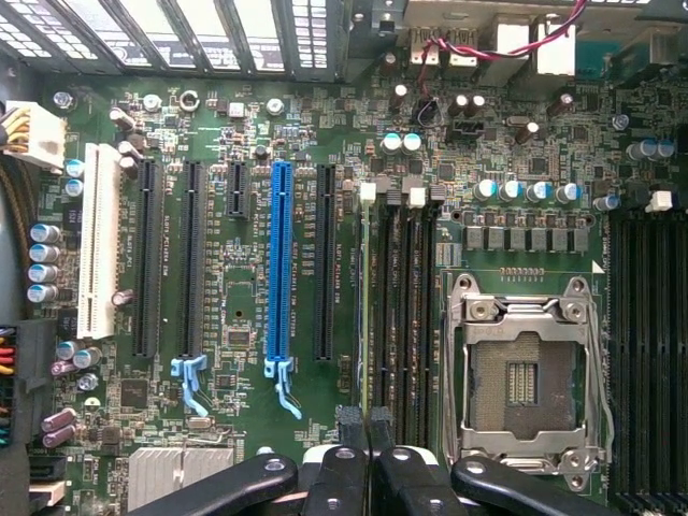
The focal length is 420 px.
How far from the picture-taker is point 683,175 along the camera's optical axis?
21.3 centimetres

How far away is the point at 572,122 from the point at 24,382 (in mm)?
280

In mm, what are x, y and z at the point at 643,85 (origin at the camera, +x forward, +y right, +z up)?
(214, 154, 91)

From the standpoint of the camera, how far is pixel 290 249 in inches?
8.00

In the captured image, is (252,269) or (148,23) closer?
(148,23)

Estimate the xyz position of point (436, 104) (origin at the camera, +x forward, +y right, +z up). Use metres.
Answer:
(0.193, 0.043, 0.072)

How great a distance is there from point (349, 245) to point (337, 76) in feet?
0.266

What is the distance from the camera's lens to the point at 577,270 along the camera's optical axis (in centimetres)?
20.8

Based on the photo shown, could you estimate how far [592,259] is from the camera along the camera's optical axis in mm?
209

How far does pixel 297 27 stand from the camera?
0.162m

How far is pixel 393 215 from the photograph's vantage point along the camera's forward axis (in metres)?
0.198

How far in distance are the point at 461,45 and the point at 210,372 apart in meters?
0.193

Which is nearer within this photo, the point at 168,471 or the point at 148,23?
the point at 148,23

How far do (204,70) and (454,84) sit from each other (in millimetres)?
121

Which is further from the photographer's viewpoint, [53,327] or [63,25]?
[53,327]

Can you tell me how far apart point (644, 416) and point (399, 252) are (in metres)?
0.144

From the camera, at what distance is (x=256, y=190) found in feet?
0.669

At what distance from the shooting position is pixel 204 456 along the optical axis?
0.193m

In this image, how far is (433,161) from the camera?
0.681 feet

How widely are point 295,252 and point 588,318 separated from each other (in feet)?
0.478

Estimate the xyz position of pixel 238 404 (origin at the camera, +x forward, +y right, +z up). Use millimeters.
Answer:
(200, -50, -67)
